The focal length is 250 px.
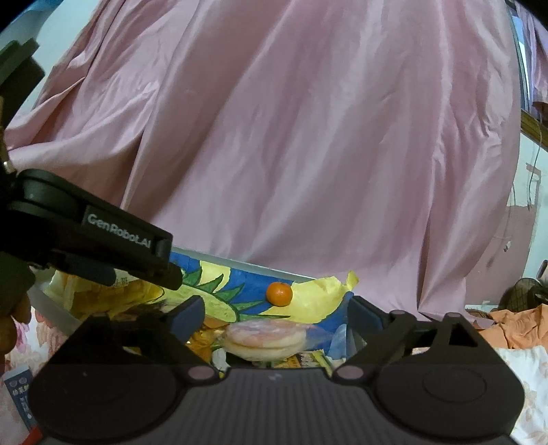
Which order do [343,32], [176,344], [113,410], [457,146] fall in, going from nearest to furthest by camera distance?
1. [113,410]
2. [176,344]
3. [343,32]
4. [457,146]

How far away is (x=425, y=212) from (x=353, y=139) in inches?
9.41

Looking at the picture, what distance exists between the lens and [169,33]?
355 millimetres

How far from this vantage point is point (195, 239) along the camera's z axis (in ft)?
1.450

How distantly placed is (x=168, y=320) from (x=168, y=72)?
36.6cm

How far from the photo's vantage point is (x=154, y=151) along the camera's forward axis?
0.343m

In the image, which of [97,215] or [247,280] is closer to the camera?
[97,215]

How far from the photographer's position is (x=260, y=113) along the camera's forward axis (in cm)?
42.3

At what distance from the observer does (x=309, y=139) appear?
379 mm

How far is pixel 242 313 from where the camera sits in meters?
0.291

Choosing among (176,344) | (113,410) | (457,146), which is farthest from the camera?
(457,146)

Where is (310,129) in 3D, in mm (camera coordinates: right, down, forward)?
(54, -173, 375)

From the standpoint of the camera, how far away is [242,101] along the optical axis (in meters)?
0.428

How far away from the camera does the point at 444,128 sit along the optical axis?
0.428m

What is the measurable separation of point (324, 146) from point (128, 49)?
44.1 centimetres

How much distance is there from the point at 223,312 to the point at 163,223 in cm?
24.3

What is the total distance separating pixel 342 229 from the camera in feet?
1.455

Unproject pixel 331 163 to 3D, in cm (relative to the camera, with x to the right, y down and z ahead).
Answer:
(8.9, -12.0, 38.8)

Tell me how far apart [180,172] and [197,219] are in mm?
99

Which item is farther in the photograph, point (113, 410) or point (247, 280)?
point (247, 280)

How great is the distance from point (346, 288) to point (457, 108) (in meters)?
0.471

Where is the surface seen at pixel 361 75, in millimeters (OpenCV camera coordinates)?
(140, -266, 336)

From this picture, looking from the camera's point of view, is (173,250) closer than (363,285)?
Yes
